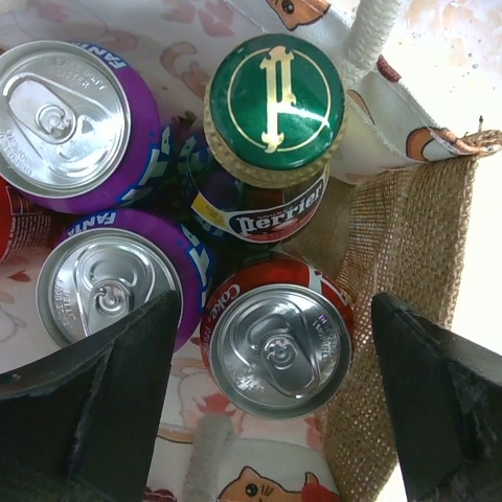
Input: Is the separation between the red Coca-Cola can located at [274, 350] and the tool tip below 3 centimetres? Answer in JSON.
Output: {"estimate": true}
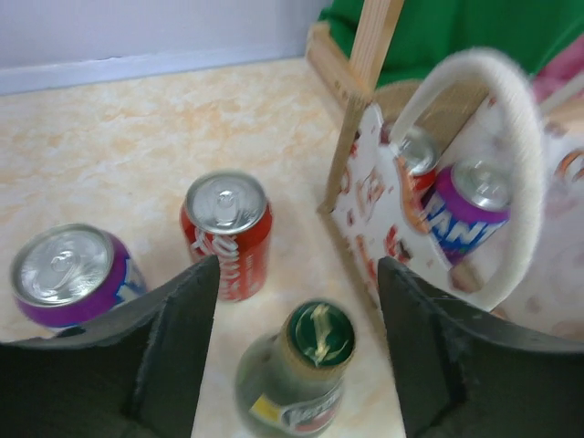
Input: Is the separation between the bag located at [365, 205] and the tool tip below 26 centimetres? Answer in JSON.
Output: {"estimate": true}
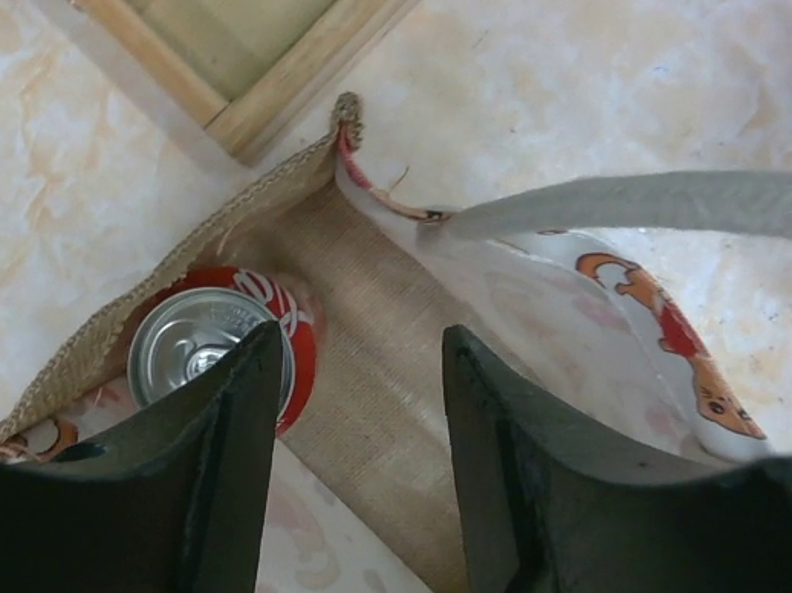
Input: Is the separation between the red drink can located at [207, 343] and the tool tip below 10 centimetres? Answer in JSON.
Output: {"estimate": true}
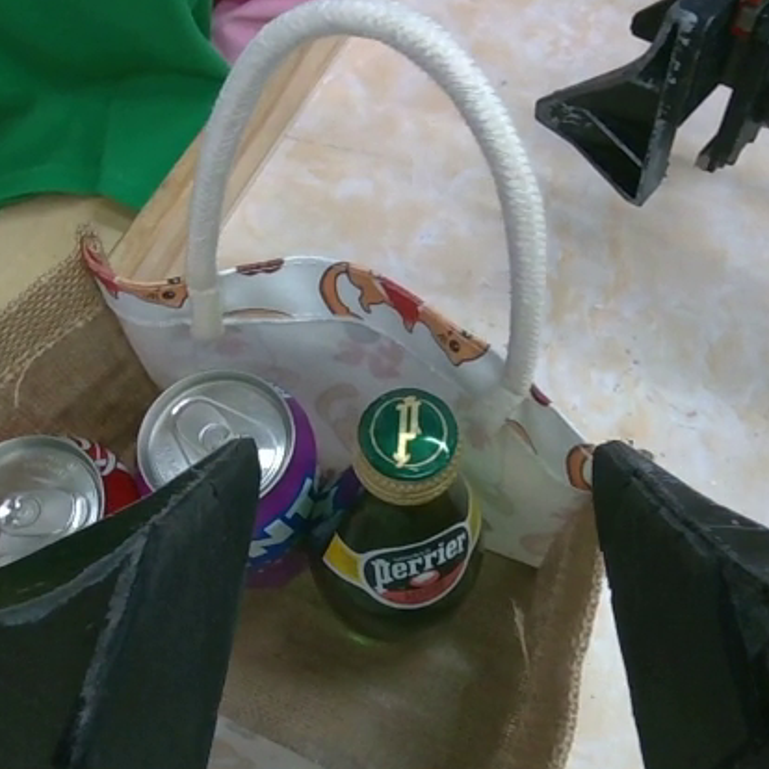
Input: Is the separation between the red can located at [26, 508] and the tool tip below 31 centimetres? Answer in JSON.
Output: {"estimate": true}
